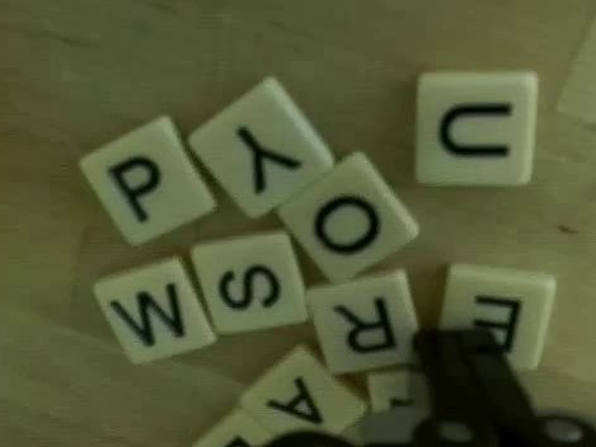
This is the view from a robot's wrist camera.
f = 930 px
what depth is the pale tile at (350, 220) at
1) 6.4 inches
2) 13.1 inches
1
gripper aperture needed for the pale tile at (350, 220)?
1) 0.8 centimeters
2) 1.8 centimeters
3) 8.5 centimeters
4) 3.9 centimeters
2
